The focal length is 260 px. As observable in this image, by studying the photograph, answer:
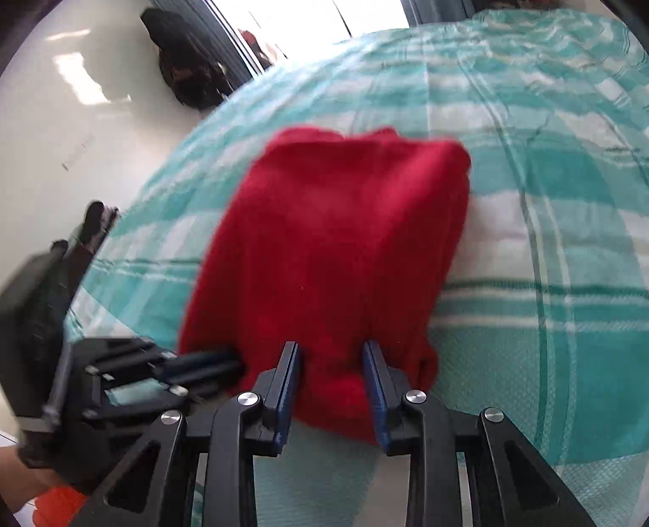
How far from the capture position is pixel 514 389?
8.8 centimetres

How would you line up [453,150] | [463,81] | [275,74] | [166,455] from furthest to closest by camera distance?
[275,74] → [463,81] → [453,150] → [166,455]

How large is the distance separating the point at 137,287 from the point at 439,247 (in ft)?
1.166

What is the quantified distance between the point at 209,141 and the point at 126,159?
1727 millimetres

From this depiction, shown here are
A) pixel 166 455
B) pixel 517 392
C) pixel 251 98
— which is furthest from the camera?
pixel 251 98

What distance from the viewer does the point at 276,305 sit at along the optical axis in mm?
139

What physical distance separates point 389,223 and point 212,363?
13.6 centimetres

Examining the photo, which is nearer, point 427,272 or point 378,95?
point 427,272

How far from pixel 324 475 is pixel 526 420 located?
10.1cm

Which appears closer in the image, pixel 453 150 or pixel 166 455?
pixel 166 455

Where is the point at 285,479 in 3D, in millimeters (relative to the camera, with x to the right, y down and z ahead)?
(-21, 111, 100)

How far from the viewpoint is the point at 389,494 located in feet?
0.264

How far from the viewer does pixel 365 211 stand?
13.6 centimetres

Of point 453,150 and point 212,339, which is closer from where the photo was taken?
point 453,150

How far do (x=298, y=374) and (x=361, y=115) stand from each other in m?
0.315

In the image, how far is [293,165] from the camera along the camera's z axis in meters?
0.179

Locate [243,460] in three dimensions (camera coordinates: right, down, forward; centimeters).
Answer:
(-2.1, 4.9, 4.9)

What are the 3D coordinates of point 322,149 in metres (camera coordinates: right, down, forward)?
(-0.002, -0.083, 0.177)

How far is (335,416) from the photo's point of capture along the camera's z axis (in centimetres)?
10.5

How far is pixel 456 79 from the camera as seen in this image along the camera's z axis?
0.300m

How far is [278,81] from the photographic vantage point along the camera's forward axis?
0.695m

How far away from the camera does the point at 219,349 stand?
0.517 ft

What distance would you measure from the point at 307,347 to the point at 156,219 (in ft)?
1.397
